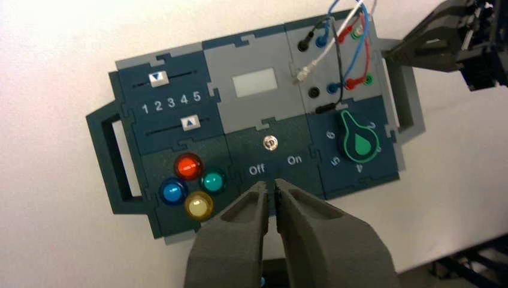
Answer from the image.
the green button located at x=212, y=179 span across ... 0.023 meters
